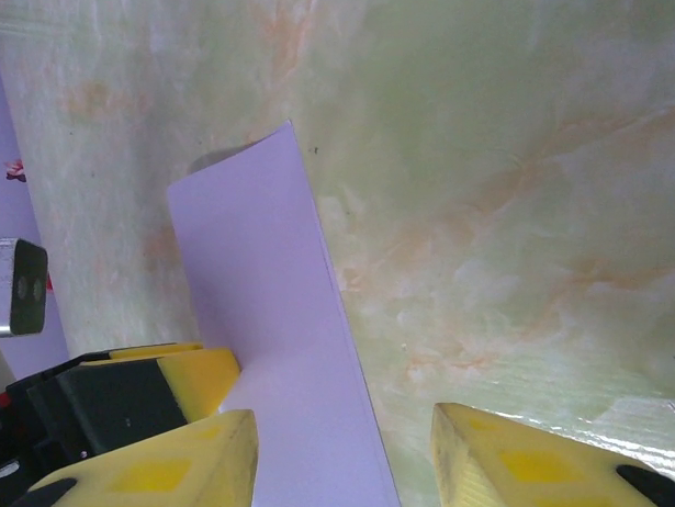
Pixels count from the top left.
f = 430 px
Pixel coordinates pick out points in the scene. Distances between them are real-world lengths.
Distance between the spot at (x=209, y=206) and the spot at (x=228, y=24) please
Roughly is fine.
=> Approximately 0.09 meters.
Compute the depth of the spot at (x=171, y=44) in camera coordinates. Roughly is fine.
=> Depth: 0.23 meters.
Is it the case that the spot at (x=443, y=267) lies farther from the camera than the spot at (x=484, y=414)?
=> Yep
